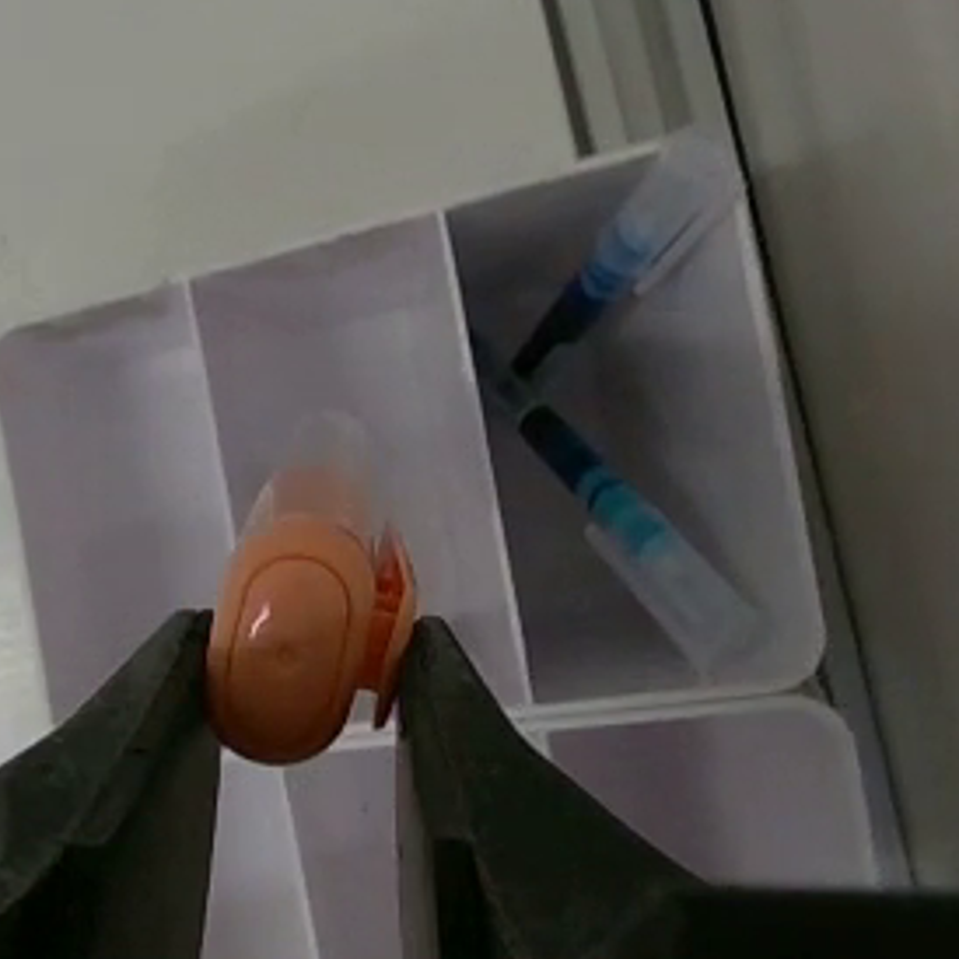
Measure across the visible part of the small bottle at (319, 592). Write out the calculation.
Real size ~ 1.8 cm
Edge pixels: (229, 570), (412, 615)
Apparent size = sqrt((412 - 229)**2 + (615 - 570)**2) = 188 px
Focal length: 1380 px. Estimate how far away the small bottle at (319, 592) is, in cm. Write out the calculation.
Distance from the camera = focal length * real size / apparent size = 1380 * 1.8 / 188 = 13.2 cm
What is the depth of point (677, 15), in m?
0.414
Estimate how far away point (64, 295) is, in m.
0.363
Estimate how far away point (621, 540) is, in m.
0.274
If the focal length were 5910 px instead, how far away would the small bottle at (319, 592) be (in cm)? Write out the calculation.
Distance from the camera = focal length * real size / apparent size = 5910 * 1.8 / 188 = 56.6 cm
